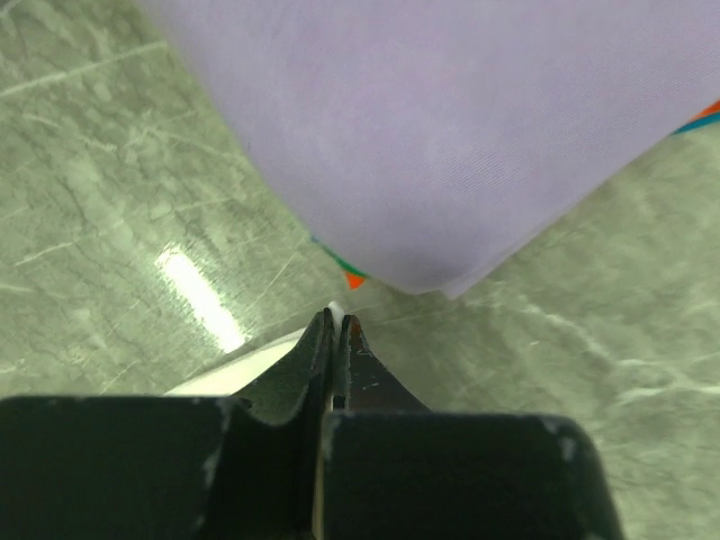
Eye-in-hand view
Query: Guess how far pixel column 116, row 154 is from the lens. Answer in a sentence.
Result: Measured from the camera, pixel column 116, row 154 is 20.6 cm away.
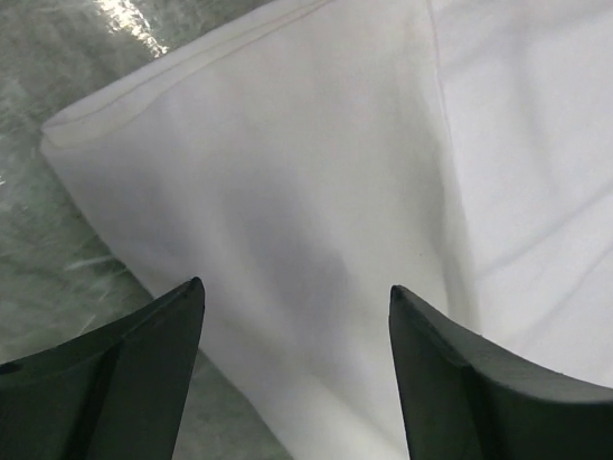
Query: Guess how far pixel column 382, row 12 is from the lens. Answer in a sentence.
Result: Measured from the camera, pixel column 382, row 12 is 16.1 cm away.
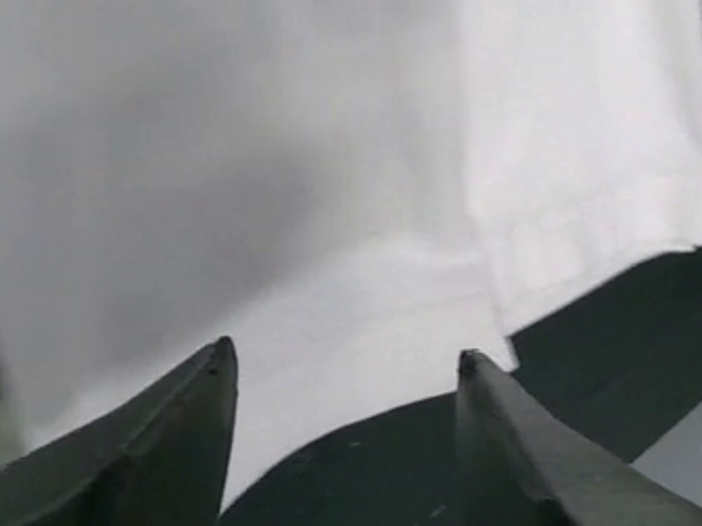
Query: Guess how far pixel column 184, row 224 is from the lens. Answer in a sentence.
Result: Measured from the camera, pixel column 184, row 224 is 19.1 cm away.
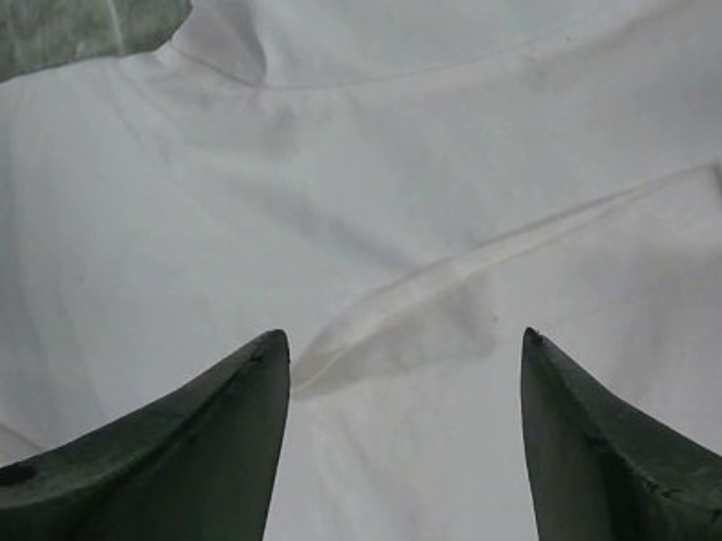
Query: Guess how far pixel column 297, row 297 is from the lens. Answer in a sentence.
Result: Measured from the camera, pixel column 297, row 297 is 30.5 cm away.
